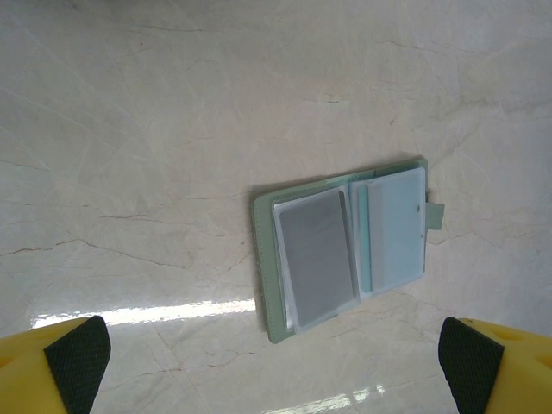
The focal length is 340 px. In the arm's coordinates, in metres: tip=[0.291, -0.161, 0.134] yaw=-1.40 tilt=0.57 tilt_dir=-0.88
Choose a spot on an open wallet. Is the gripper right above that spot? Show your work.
Open wallet: pixel (266, 267)
Going straight down, the gripper lands at: (172, 238)
Gap right in the image ≈ 0.056 m
Gap up in the image ≈ -0.025 m
Image right, in the arm's axes = (cos(yaw), sin(yaw)) = (cos(-1.40), sin(-1.40)) = (0.170, -0.985)
Image up, in the arm's axes = (-sin(yaw), cos(yaw)) = (0.985, 0.170)
Move = gap right × image right + gap up × image up = 0.056 × (0.170, -0.985) + (-0.025) × (0.985, 0.170) = (-0.015, -0.059) m
Goal = tip + move = (0.291, -0.161) + (-0.015, -0.059) = (0.276, -0.220) m
Distance to move = √((-0.015)² + (-0.059)²) = 0.061 m
Lined up (within 0.02 m)? 0.061 ≥ 0.02, so no
